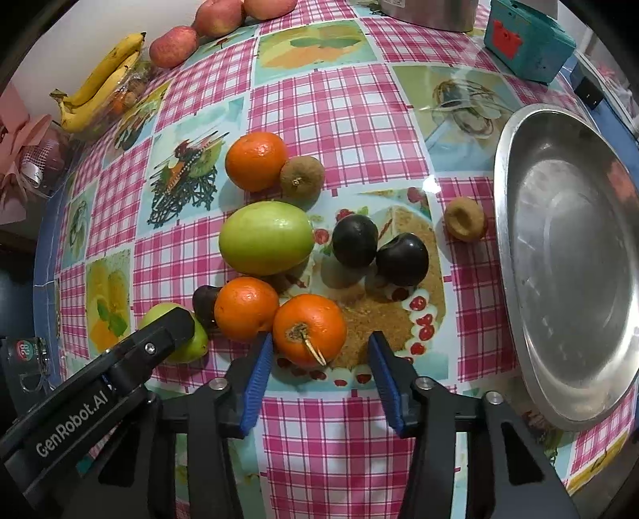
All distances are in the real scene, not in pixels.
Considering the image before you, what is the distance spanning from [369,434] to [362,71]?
0.27m

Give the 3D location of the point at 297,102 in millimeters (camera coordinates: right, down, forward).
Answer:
(-17, -135, 158)

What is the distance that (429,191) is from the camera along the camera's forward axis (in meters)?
0.13

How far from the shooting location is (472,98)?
0.13 metres

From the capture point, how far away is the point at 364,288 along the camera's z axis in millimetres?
135

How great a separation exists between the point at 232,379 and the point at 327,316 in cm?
5.1

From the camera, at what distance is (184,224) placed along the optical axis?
167mm

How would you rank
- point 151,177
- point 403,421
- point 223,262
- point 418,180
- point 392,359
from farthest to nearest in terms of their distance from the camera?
point 151,177 > point 223,262 > point 418,180 > point 392,359 > point 403,421

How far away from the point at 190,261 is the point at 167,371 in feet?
0.30

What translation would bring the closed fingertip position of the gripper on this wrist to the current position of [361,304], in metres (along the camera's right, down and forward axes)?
(0.023, -0.020, 0.005)

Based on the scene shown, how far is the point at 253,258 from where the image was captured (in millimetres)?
117

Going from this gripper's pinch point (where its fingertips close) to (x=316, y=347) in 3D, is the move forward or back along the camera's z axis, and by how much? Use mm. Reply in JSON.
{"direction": "back", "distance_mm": 22}

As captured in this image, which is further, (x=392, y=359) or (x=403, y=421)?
(x=392, y=359)

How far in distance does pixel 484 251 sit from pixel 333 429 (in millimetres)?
140

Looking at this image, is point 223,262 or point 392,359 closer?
point 392,359

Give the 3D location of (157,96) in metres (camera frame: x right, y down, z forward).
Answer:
(-0.217, -0.241, 0.209)

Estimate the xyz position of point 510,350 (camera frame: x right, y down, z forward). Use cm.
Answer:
(11.7, 4.6, 11.0)

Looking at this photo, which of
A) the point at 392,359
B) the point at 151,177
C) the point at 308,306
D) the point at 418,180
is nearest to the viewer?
the point at 392,359

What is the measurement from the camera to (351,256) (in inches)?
4.71

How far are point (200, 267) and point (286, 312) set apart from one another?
0.279ft

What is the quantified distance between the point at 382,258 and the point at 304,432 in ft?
0.38

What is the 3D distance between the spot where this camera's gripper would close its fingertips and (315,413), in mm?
47

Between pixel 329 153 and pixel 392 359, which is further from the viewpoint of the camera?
pixel 329 153

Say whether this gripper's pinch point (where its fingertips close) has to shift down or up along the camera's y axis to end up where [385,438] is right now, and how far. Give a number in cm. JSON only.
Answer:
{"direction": "down", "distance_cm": 6.1}

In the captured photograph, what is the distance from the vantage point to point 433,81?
0.449ft

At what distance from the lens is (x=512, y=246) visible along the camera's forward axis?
11.4cm

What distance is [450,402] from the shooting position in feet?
0.21
